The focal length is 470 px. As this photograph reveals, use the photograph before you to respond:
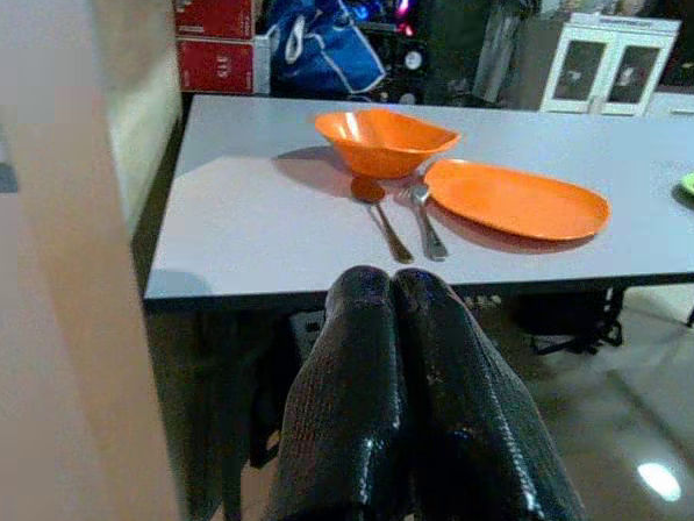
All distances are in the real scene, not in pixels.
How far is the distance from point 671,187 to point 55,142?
0.80 m

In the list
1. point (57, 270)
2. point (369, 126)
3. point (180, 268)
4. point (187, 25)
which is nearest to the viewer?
point (180, 268)

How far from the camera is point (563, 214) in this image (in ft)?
1.81

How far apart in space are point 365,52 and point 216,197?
2.328 feet

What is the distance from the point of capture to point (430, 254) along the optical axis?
0.46 m

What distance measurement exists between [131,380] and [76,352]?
0.08 metres

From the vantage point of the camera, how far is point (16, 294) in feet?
1.77

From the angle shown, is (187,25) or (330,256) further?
(187,25)

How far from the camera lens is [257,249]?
1.483 feet

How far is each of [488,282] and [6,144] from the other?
1.527 feet

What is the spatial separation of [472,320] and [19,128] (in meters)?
0.50

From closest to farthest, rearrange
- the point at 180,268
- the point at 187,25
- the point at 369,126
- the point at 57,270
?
the point at 180,268, the point at 57,270, the point at 369,126, the point at 187,25

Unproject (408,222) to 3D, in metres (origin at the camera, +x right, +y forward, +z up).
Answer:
(0.067, 0.519, 0.041)

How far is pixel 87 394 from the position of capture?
635mm

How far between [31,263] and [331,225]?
329 millimetres

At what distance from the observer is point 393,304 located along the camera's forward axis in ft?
0.28

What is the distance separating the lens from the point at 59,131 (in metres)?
0.44

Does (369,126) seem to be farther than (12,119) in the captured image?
Yes

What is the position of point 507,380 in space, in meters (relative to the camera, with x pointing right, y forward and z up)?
(0.023, 0.067, -0.017)

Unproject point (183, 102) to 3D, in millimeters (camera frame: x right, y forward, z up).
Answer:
(-318, 913, 305)

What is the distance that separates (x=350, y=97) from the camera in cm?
110.2

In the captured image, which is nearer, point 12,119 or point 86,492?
point 12,119

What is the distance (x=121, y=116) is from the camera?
1.596 feet
